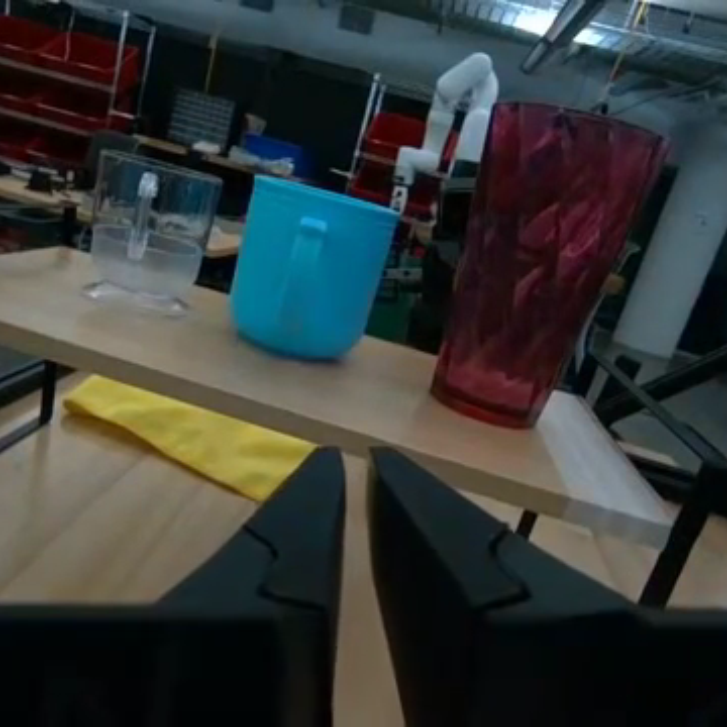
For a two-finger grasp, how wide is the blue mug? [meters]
About 0.081 m, judging by the image.
